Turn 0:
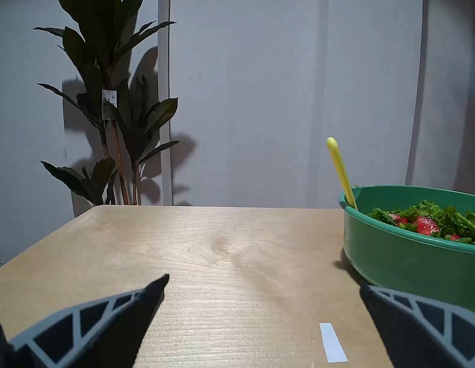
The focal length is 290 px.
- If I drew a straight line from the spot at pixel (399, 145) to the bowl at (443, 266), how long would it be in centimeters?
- 143.7 centimeters
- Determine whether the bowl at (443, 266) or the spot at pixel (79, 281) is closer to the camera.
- the bowl at (443, 266)
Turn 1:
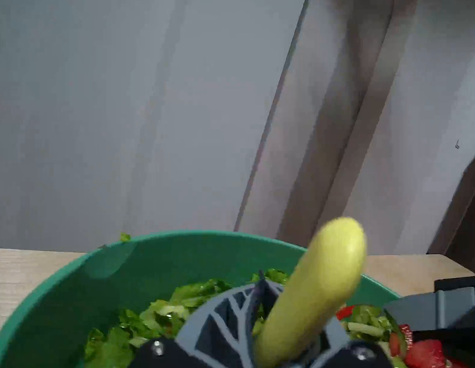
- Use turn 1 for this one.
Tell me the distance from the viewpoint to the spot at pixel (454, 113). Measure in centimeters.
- 252.2 centimeters
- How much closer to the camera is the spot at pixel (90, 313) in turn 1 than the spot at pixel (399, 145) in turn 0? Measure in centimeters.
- 128.8 centimeters
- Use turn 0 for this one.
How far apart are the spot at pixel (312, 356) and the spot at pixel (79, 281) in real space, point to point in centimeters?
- 24.8 centimeters
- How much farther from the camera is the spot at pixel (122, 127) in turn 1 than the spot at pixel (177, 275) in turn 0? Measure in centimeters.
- 98.7 centimeters
